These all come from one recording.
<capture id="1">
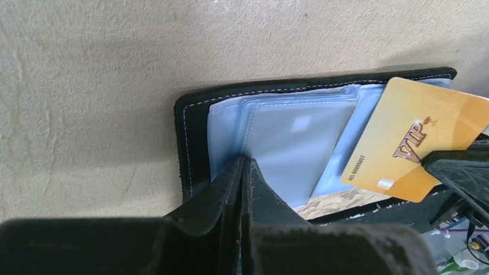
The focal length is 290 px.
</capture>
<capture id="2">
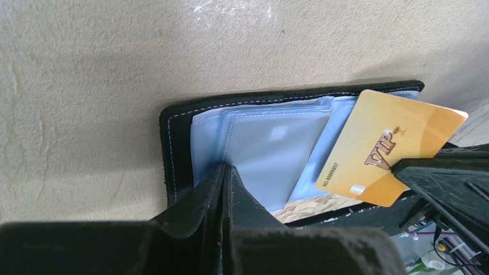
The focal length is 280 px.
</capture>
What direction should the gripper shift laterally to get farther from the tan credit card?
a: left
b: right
a

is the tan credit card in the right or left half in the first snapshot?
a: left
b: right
b

